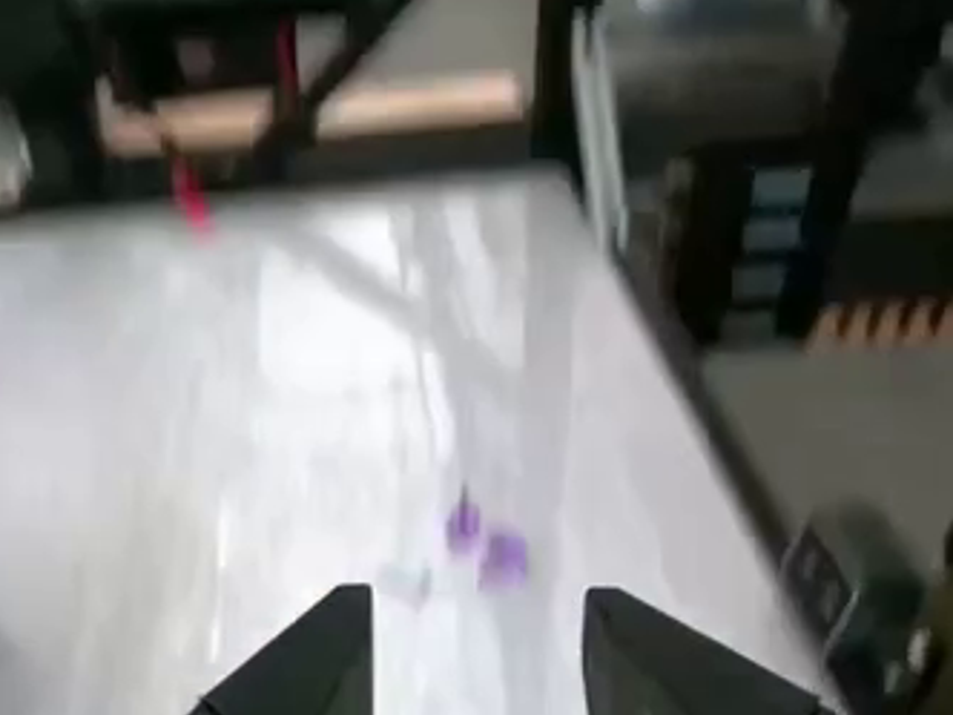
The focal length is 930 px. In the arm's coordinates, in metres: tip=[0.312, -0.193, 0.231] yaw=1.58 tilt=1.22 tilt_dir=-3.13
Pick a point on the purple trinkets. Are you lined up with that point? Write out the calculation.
Purple trinkets: pixel (503, 558)
Spot straight below the gripper: below the image
Error right in the image ≈ 0.036 m
Error up in the image ≈ 0.223 m
Image right, in the arm's axes = (cos(yaw), sin(yaw)) = (cos(1.58), sin(1.58)) = (-0.009, 1.000)
Image up, in the arm's axes = (-sin(yaw), cos(yaw)) = (-1.000, -0.009)
Move = error right × image right + error up × image up = 0.036 × (-0.009, 1.000) + 0.223 × (-1.000, -0.009) = (-0.223, 0.034) m
Target = tip + move = (0.312, -0.193) + (-0.223, 0.034) = (0.089, -0.159) m
Distance to move = √((-0.223)² + 0.034²) = 0.226 m
Lined up (within 0.02 m)? 0.226 ≥ 0.02, so no
